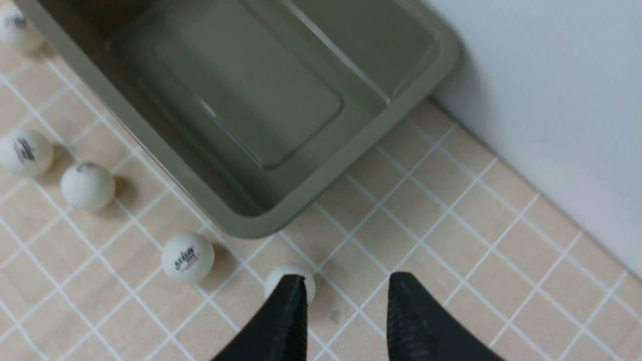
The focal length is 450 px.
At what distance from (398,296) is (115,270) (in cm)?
33.3

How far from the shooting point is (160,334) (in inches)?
14.10

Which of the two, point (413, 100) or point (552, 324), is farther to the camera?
point (552, 324)

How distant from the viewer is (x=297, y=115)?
430 mm

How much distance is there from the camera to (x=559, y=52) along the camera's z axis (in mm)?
302

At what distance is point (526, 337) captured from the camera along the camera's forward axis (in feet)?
1.22

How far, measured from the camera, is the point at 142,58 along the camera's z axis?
441 millimetres

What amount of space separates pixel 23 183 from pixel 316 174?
10.50 inches

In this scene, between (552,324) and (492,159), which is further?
(492,159)

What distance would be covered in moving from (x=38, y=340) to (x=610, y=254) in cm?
47.4

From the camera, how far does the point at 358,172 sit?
0.41 m

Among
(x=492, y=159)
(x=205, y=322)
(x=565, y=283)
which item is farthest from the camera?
(x=492, y=159)

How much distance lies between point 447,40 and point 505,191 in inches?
5.86

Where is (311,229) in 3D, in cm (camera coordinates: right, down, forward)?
(-1.6, 3.6, 39.3)

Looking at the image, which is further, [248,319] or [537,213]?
[537,213]

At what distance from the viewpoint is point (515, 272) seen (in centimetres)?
38.9

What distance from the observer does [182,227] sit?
38.8 cm

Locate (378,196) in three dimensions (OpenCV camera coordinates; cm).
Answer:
(4.3, 0.7, 40.6)

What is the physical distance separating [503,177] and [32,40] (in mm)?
453

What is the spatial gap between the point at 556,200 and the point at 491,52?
14.7 centimetres

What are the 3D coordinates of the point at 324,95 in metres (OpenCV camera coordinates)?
(-0.006, -0.090, 0.438)

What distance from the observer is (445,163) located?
0.42m

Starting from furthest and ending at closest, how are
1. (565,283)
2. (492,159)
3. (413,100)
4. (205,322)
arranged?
(492,159) > (565,283) > (205,322) > (413,100)
